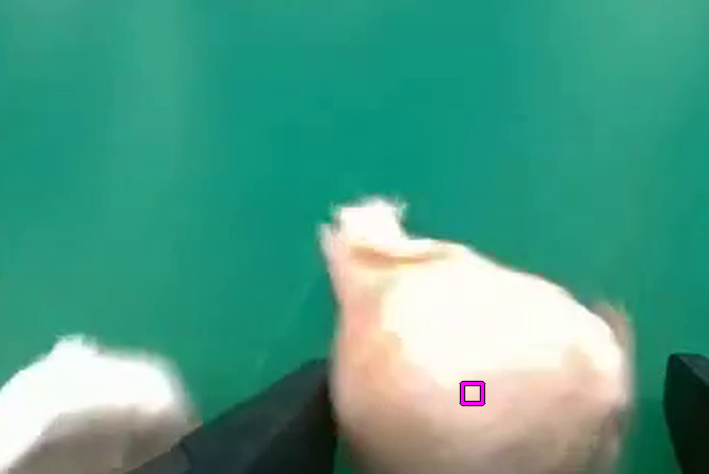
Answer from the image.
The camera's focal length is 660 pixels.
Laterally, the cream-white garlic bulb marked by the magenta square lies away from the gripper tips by 0.2 inches left.
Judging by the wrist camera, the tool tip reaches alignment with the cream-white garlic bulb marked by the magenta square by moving up.
